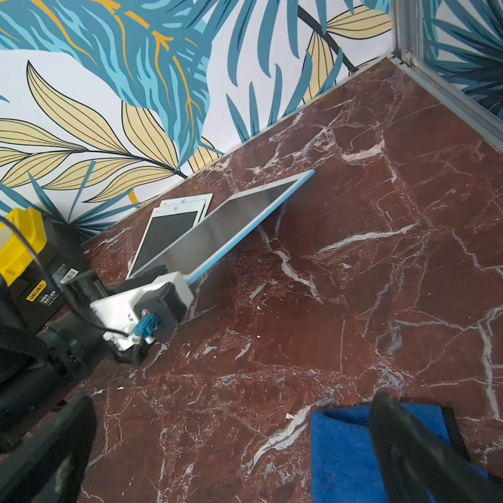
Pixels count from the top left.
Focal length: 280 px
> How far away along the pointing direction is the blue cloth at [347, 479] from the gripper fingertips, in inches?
Around 3.7 inches.
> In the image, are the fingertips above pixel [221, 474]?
Yes.
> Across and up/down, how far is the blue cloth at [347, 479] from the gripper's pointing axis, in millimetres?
Right: 116 millimetres, down: 231 millimetres.
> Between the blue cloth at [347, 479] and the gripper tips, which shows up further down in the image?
The blue cloth at [347, 479].
